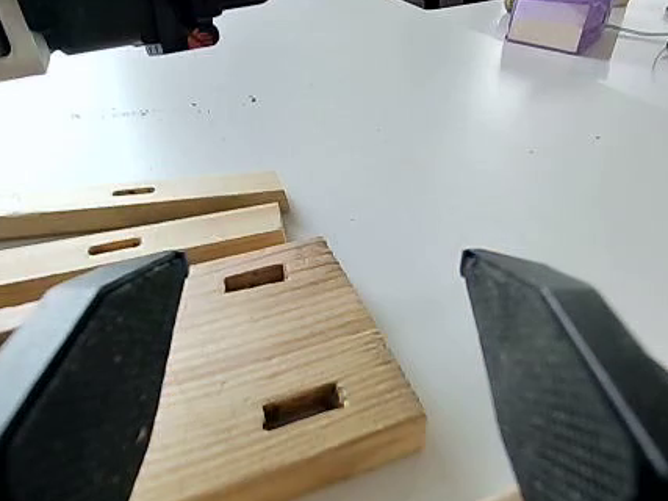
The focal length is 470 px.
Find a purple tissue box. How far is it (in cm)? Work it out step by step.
Location: (549, 19)
Endpoints: (514, 3), (606, 22)
Span in the image = √((606 − 514)² + (22 − 3)²) = 94 px
Actual span ≈ 11.9 cm
Distance = focal length × actual span / span in the image = 470 × 11.9 / 94 = 59.5 cm
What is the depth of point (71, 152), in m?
0.429
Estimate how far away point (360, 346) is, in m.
0.230
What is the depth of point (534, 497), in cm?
7.4
